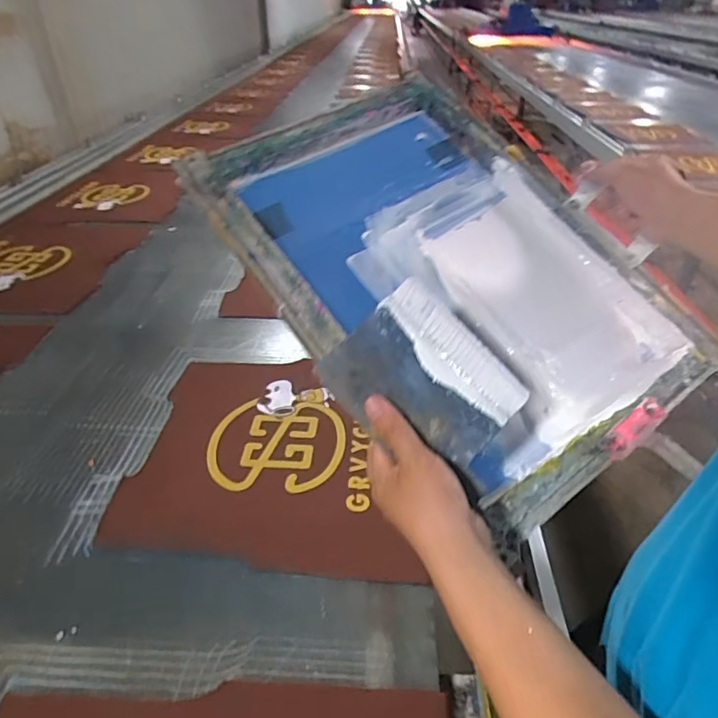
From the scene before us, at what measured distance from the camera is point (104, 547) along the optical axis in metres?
0.578

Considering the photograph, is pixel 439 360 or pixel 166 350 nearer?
pixel 439 360

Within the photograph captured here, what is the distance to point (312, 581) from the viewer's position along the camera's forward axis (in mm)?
547

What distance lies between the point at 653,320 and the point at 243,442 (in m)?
0.547

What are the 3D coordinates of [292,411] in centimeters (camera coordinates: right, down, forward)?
(-10.1, 7.9, 77.0)

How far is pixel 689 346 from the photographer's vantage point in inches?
22.28

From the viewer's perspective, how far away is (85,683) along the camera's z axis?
46.2 cm

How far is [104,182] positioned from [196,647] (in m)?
1.558

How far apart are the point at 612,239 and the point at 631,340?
0.428 ft

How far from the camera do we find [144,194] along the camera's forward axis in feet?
5.230

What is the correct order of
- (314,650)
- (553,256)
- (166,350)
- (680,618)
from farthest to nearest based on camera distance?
(166,350), (553,256), (314,650), (680,618)

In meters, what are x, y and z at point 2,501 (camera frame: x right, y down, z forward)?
(-0.441, 0.176, 0.627)

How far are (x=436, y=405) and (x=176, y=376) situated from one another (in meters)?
0.550

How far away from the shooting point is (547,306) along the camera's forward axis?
0.610 m

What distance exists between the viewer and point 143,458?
2.272 feet

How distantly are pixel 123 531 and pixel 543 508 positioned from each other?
18.53 inches

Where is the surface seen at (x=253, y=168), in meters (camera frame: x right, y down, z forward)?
(-0.132, -0.237, 0.630)

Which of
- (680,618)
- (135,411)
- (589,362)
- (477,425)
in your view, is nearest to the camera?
(680,618)

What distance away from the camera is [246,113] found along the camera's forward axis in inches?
101.76

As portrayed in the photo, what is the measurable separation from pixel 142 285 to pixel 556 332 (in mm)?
854

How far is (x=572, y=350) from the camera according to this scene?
0.579m

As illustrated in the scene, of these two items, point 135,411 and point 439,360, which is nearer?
point 439,360

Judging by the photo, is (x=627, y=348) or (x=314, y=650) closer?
(x=314, y=650)
